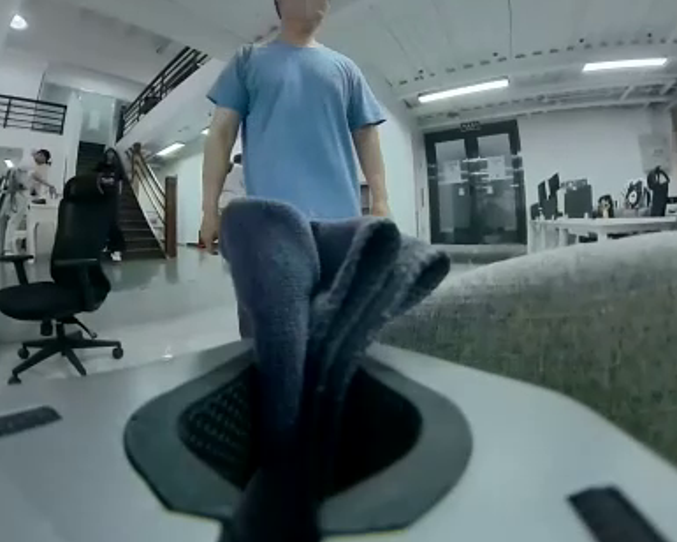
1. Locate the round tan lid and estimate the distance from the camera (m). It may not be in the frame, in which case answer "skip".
skip
